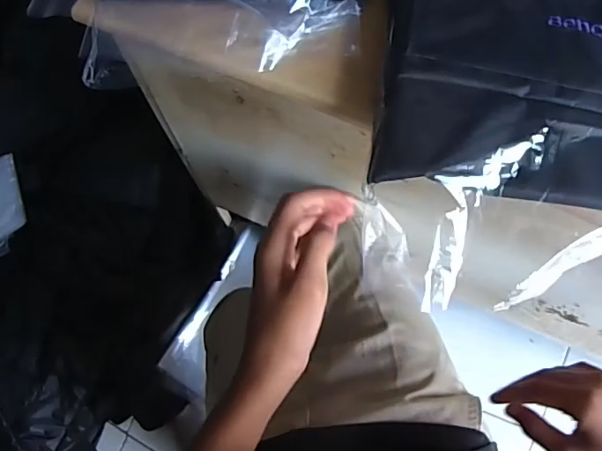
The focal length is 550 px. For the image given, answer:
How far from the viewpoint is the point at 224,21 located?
1.556ft

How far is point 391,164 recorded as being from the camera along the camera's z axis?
408mm

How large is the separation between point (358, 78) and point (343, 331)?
27.5 centimetres

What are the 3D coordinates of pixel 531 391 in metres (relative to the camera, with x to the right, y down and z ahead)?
(0.161, 0.121, 0.352)

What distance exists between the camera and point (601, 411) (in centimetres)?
31.4

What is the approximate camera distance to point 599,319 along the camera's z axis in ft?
2.474

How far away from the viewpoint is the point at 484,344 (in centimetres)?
114.1

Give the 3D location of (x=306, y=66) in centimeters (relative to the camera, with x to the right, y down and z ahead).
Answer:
(0.2, -14.0, 46.8)

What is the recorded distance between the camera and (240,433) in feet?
1.216

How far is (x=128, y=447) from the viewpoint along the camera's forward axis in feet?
3.715

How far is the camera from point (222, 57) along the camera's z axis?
49.0cm

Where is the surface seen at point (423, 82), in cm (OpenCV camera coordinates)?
(9.7, -11.7, 42.1)

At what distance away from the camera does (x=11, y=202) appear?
3.250 feet
